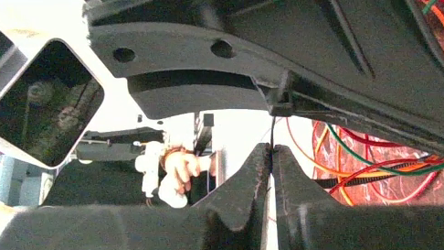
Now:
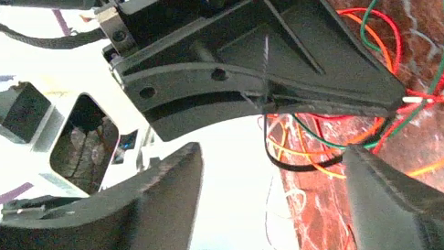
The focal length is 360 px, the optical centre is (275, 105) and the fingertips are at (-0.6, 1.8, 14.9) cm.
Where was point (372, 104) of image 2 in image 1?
[434, 138]
